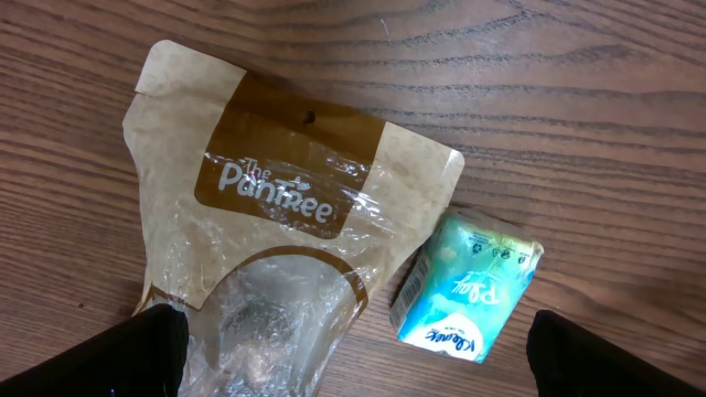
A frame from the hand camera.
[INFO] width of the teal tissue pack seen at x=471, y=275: 5.4 cm.
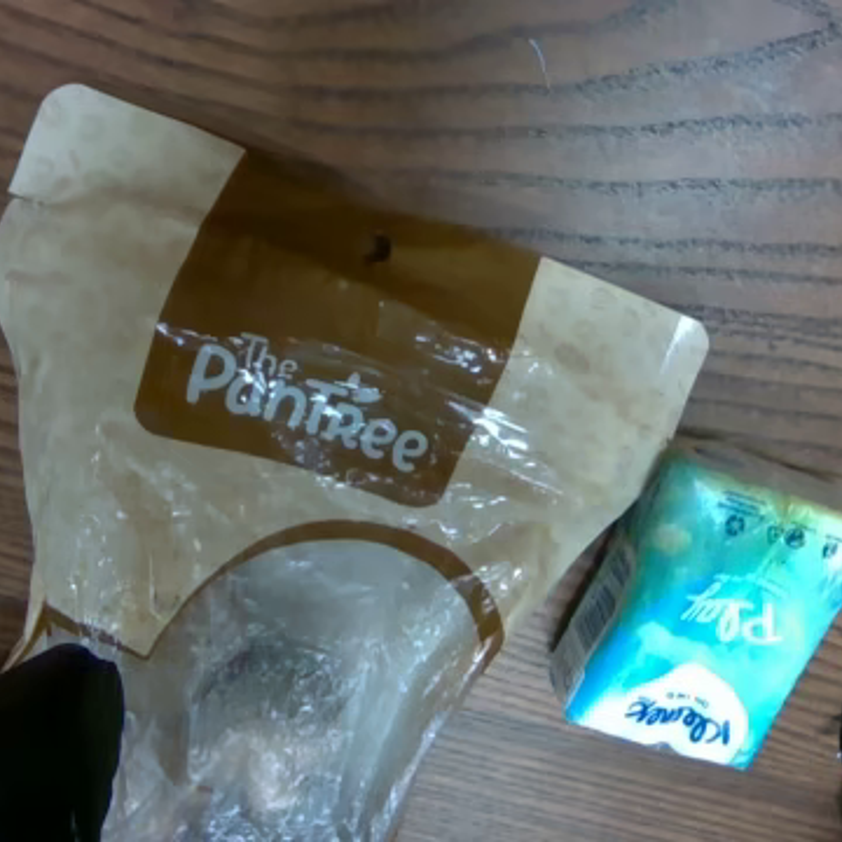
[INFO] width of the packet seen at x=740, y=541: 5.3 cm.
